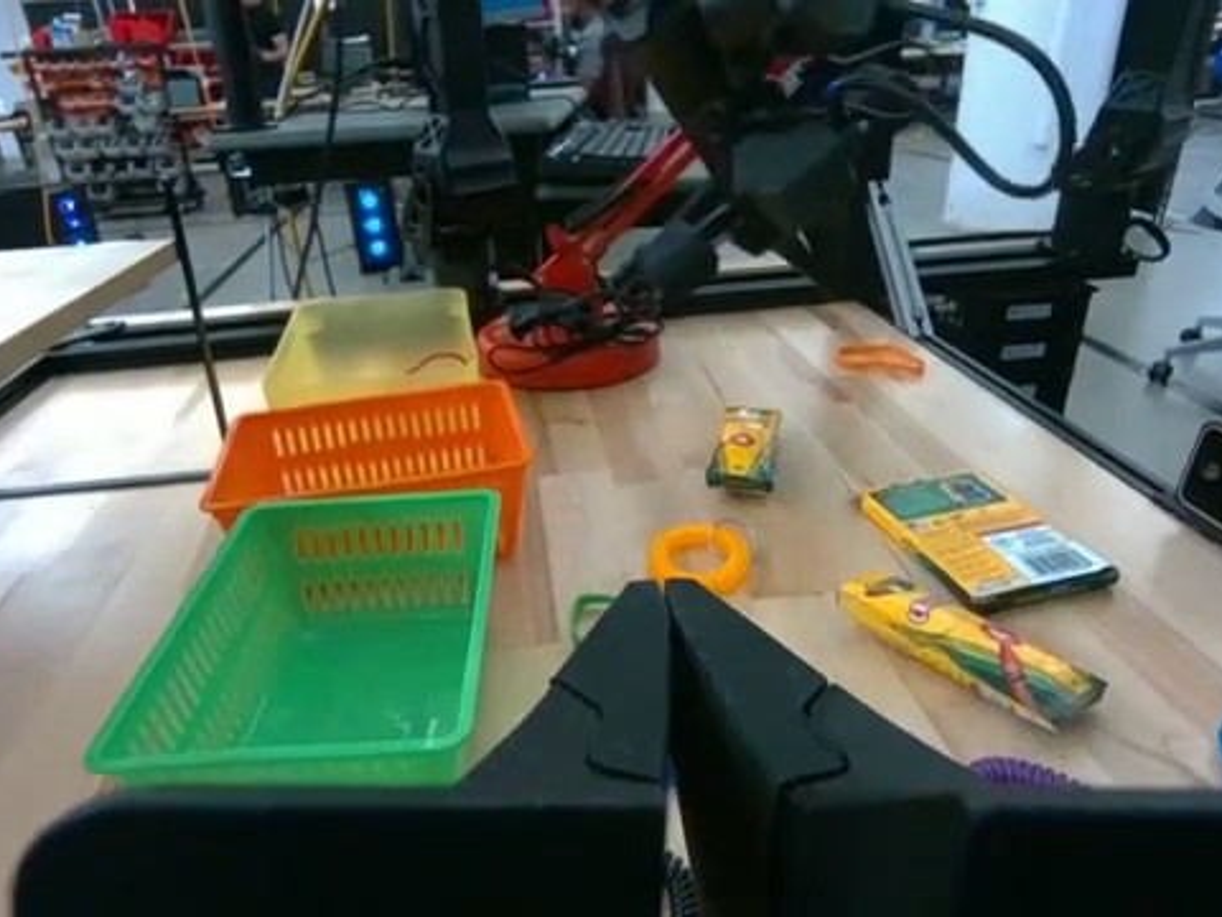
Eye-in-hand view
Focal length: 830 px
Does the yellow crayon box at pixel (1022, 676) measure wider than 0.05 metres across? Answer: no
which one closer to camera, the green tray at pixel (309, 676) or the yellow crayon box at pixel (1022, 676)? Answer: the yellow crayon box
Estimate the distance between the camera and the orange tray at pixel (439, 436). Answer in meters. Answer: 0.480 metres
